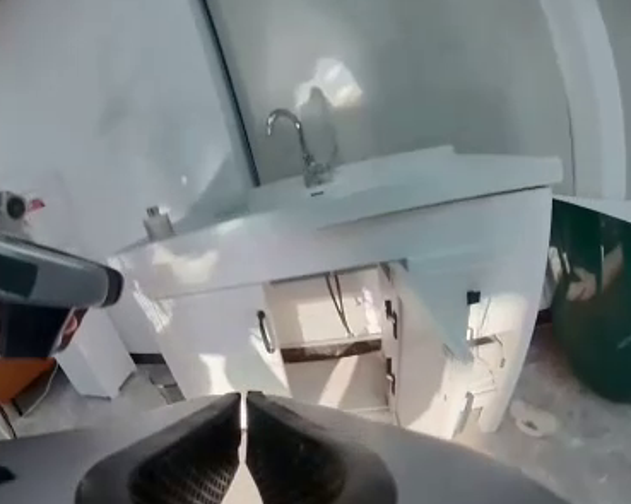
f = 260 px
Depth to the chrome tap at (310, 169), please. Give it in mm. 824
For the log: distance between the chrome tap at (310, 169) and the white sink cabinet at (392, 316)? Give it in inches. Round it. 20
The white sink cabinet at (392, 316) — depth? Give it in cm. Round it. 57
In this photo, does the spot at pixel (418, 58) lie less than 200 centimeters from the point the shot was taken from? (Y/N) Y.
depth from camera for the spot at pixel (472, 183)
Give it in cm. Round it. 45
